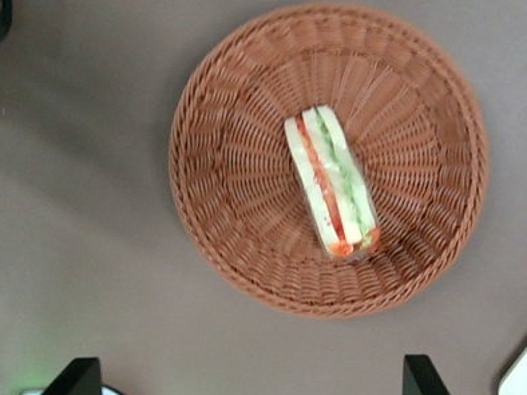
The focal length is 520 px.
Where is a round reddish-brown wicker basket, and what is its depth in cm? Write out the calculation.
Location: (407, 107)
Opposite edges: (170, 160), (487, 160)
Span in the image = 487 - 170 = 317 px
Actual span ≈ 29.0 cm
Depth = focal length * actual span / span in the image = 520 * 29.0 / 317 = 47.6 cm
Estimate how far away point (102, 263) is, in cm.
58.3
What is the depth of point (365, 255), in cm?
52.7
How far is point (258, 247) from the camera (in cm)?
53.8
